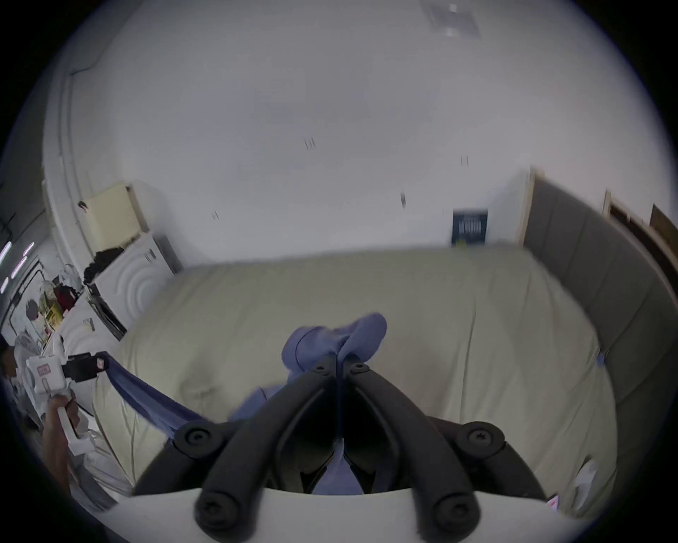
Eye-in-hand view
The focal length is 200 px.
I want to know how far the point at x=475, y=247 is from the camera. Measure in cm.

It's about 70 cm away.

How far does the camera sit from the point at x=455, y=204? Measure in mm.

725 mm.

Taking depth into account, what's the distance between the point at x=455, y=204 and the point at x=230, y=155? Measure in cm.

Roughly 103 cm.

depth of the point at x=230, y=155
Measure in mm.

746 mm from the camera.

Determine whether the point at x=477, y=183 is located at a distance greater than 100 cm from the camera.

no

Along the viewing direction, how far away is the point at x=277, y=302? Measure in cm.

The point at x=277, y=302 sits about 67 cm away.

